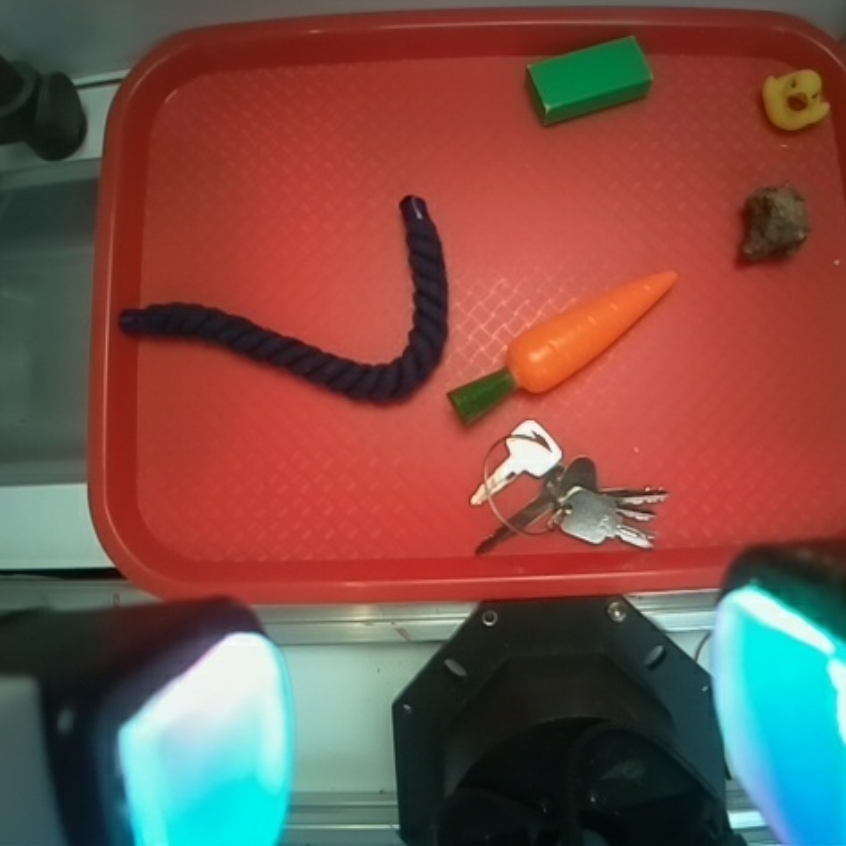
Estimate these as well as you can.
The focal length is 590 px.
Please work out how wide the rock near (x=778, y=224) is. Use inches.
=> 1.2 inches
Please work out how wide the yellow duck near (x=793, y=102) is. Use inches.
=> 1.2 inches
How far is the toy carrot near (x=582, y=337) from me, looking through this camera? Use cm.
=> 28.3 centimeters
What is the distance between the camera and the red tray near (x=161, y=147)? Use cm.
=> 31.2 centimeters
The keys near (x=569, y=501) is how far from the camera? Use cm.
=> 28.7 centimeters
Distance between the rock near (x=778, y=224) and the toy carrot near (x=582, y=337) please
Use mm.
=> 114 millimeters
